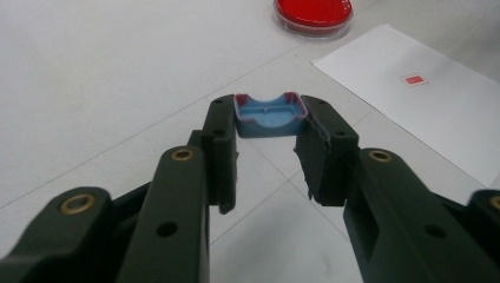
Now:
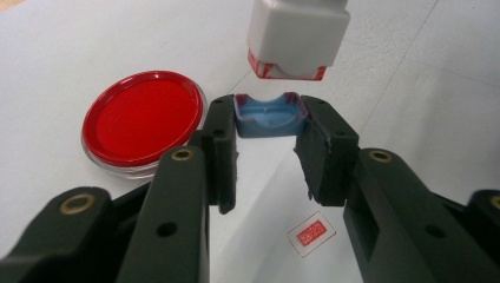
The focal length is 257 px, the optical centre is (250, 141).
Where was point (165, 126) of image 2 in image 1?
[327, 13]
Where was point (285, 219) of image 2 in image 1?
[398, 72]
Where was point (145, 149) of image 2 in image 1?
[317, 20]
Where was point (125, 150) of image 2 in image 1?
[305, 18]
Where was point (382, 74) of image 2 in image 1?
[467, 23]
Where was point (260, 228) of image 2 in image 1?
[383, 72]
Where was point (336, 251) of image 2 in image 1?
[428, 90]
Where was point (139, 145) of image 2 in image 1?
[313, 18]
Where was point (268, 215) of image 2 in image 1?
[388, 69]
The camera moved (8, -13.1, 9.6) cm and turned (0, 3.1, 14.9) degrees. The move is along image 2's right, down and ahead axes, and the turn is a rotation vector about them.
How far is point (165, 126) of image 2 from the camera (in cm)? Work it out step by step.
Same point in image 1: (327, 13)
Lens distortion: small
Corrected for the turn = (327, 13) rotated by (0, -3.1, -14.9) degrees = (277, 1)
Parallax in y = 1 - 126 = -125 px
Pixels from centre = 1 - 141 = -140 px
Depth = (focal length * move down - pixels from centre * move ahead) / parallax = (257 * (-13.1) - (-140) * 9.6) / (-125) = (-3366.7 - (-1344)) / (-125) = -2022.7 / (-125) = 16.2 cm
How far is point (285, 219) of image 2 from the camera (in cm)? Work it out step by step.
Same point in image 1: (398, 72)
Lens distortion: small
Corrected for the turn = (398, 72) rotated by (0, -3.1, -14.9) degrees = (358, 41)
Parallax in y = 41 - 219 = -178 px
Pixels from centre = 41 - 141 = -100 px
Depth = (focal length * move down - pixels from centre * move ahead) / parallax = (257 * (-13.1) - (-100) * 9.6) / (-178) = (-3366.7 - (-960)) / (-178) = -2406.7 / (-178) = 13.5 cm
